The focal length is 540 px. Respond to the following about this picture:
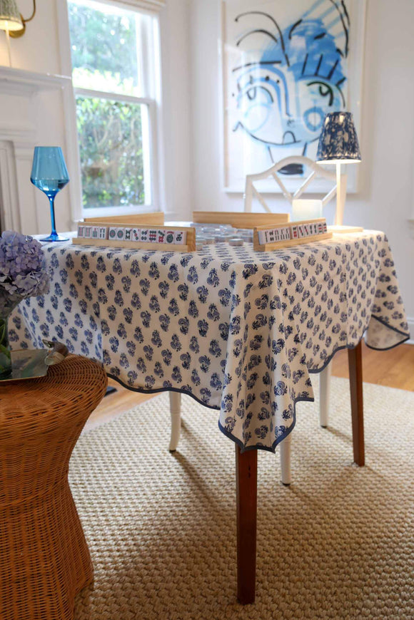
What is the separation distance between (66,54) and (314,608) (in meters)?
2.85

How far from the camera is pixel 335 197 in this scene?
10.9 feet

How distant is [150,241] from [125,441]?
3.39 ft

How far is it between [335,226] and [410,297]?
1.62 metres

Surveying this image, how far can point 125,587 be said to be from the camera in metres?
1.30

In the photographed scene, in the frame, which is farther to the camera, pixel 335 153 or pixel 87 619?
pixel 335 153

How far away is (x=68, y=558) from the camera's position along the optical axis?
1215 millimetres

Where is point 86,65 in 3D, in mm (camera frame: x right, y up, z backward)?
(-712, 1452, -3193)

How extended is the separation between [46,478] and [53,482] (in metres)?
0.03

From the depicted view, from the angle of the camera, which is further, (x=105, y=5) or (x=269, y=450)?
(x=105, y=5)

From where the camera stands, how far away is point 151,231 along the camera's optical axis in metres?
1.28

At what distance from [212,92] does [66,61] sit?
1.17 meters

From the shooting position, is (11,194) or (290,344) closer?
(290,344)

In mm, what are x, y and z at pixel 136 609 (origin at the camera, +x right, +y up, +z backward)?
(-160, -685, -1230)

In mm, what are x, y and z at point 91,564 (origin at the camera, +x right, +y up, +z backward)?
(-283, -623, -1316)

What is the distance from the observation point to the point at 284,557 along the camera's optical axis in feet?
4.56

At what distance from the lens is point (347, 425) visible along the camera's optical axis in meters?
2.16

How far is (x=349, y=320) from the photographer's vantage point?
1.48 m

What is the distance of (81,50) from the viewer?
314 centimetres

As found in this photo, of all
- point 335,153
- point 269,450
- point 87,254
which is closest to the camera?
point 269,450

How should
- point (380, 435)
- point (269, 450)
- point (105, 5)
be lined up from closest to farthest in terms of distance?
point (269, 450)
point (380, 435)
point (105, 5)

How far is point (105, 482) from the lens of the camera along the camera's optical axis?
1.77 m

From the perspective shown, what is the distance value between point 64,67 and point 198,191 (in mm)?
1361
